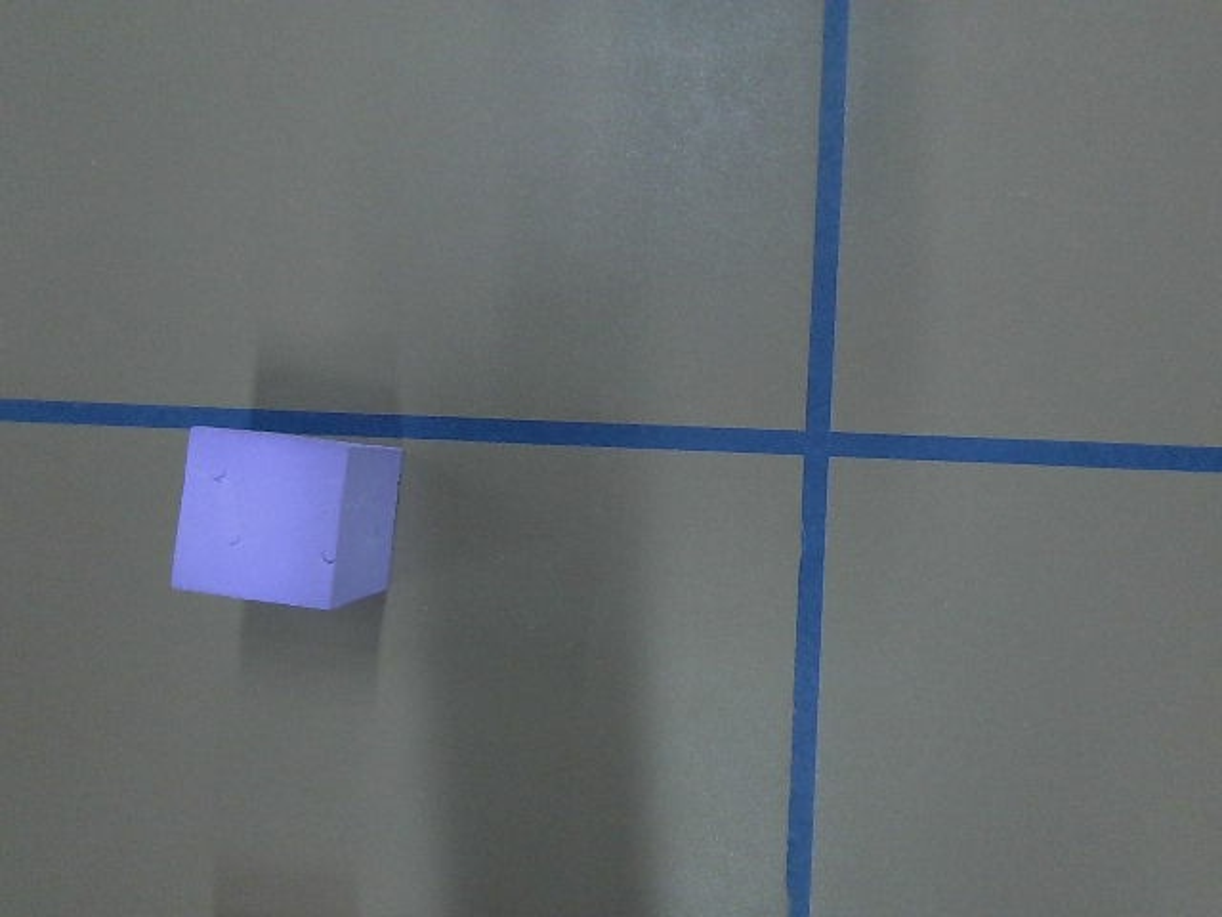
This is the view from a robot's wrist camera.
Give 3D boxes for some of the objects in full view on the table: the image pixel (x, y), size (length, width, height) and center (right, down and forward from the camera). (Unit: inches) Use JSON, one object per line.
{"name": "purple cube", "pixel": [294, 520], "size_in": [2.6, 2.4, 2.4], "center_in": [-4.8, 0.9, 13.8]}

